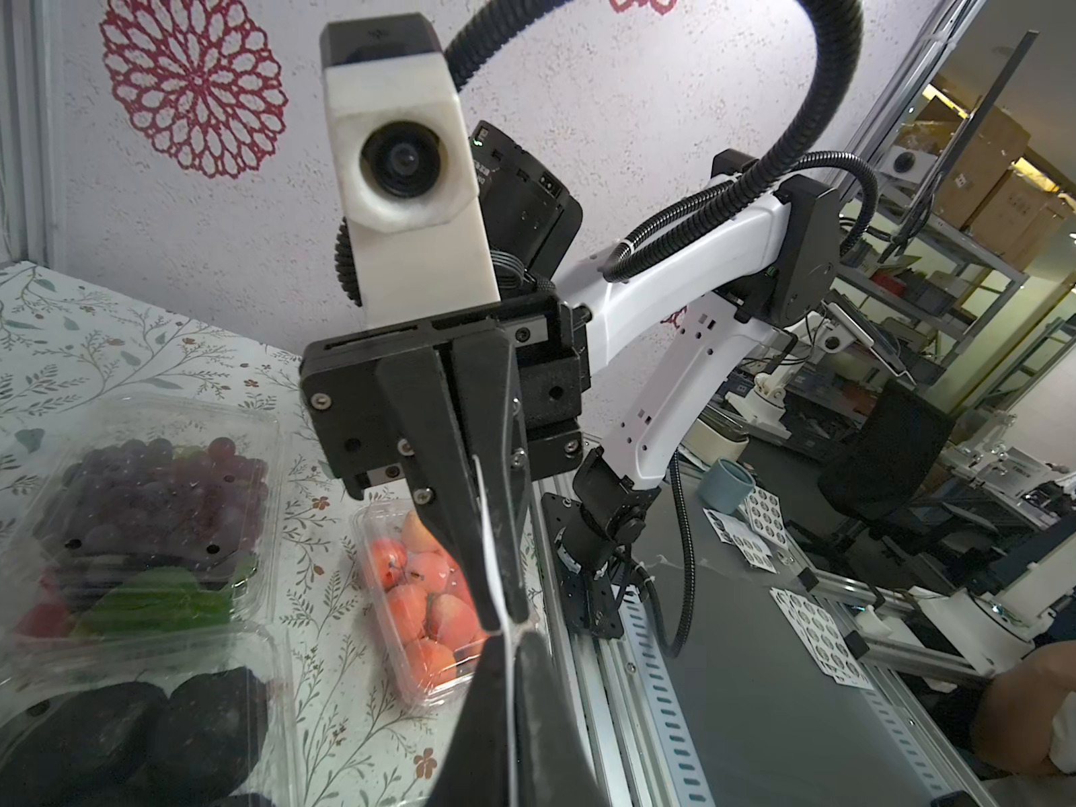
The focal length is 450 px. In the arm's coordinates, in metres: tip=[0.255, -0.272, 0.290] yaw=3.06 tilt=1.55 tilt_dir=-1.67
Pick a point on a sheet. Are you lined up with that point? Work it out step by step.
Sheet: at (494, 571)
Going straight down, the gripper lands: below the picture
Gap right in the picture ≈ -0.008 m
Gap up in the picture ≈ 0.020 m
Picture right, in the arm's axes = (cos(yaw), sin(yaw)) = (cos(3.06), sin(3.06)) = (-0.997, 0.082)
Picture up, in the arm's axes = (-sin(yaw), cos(yaw)) = (-0.082, -0.997)
Move = gap right × picture right + gap up × picture up = -0.008 × (-0.997, 0.082) + 0.020 × (-0.082, -0.997) = (0.006, -0.021) m
Target = tip + move = (0.255, -0.272) + (0.006, -0.021) = (0.261, -0.293) m
Distance to move = √(0.006² + (-0.021)²) = 0.022 m
Lined up (within 0.02 m)? 0.022 ≥ 0.02, so no
